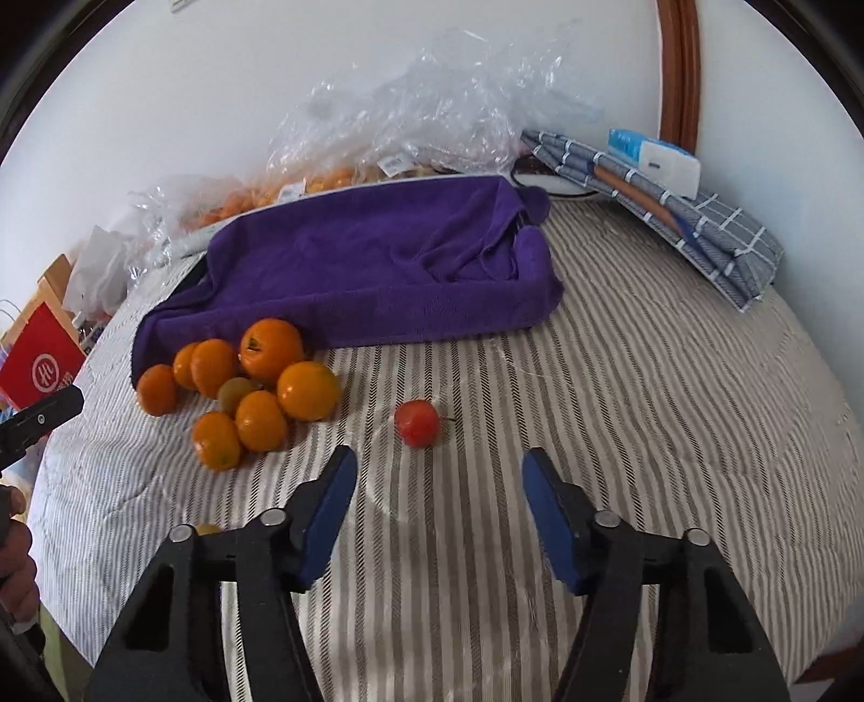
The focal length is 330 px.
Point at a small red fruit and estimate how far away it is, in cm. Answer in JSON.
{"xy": [416, 423], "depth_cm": 15.3}
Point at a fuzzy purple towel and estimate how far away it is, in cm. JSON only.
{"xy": [378, 270], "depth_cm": 25.6}
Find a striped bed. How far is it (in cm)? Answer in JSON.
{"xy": [648, 432], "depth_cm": 15.0}
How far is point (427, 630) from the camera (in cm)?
10.4
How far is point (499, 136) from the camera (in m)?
0.306
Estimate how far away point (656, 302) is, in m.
0.214
